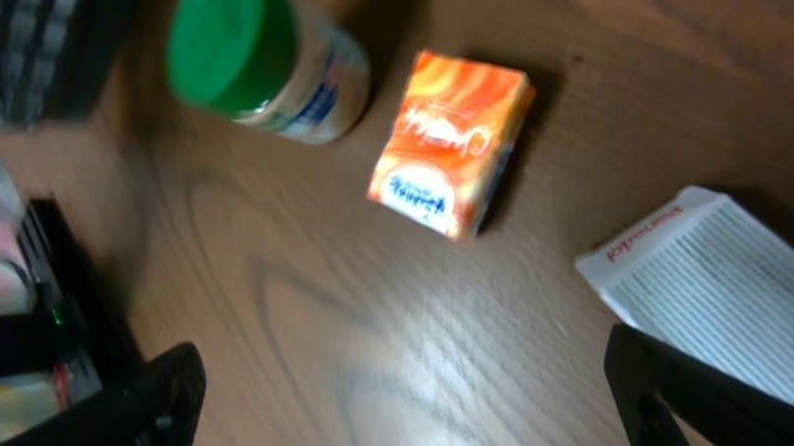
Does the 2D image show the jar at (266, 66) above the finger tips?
Yes.

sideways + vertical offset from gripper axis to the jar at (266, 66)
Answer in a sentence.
Move the gripper 5.5 cm to the left and 6.0 cm up.

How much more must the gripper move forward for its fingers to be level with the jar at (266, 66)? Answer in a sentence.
The approach-axis offset between the TCP and the jar at (266, 66) is 11.1 cm.

